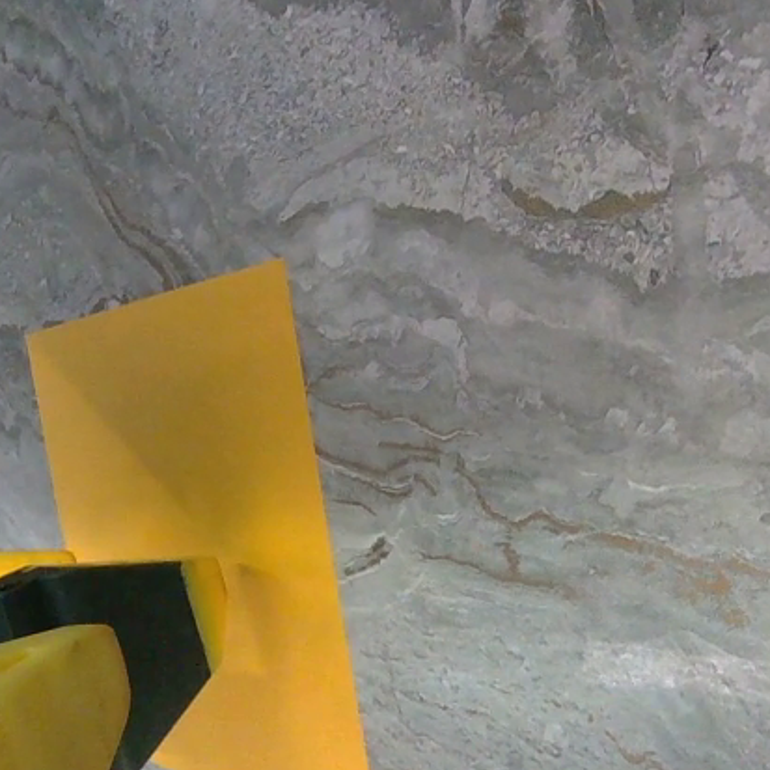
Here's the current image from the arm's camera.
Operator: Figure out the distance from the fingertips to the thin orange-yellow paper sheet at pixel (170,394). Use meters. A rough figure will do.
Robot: It's 0.21m.
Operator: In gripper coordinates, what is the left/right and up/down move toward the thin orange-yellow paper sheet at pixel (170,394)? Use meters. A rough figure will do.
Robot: Move the gripper 0.11m to the left and 0.05m down.
